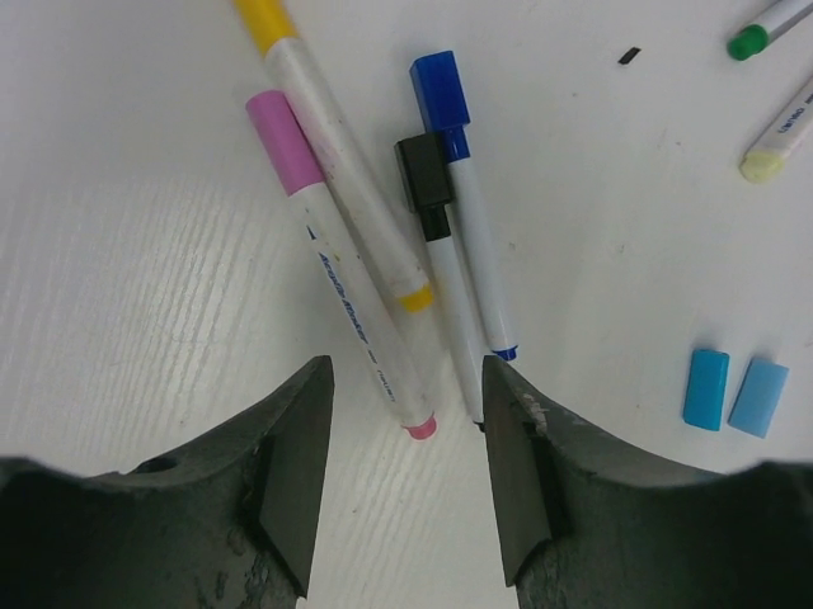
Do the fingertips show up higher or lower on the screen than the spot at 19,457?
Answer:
In the image, the fingertips appear higher than the spot at 19,457.
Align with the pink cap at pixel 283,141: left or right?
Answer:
left
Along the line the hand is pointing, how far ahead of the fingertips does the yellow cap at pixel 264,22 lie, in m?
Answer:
Around 0.076 meters forward.
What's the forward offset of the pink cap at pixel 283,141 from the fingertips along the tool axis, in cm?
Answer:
5.3 centimeters in the pointing direction.
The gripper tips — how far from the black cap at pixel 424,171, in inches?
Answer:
The gap is 2.4 inches.
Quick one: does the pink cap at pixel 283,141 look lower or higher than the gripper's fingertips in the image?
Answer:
In the image, the pink cap at pixel 283,141 appears higher than the gripper's fingertips.
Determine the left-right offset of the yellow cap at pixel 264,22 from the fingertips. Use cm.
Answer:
About 4.1 centimeters to the left, I think.
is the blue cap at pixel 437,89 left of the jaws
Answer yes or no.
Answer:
No.
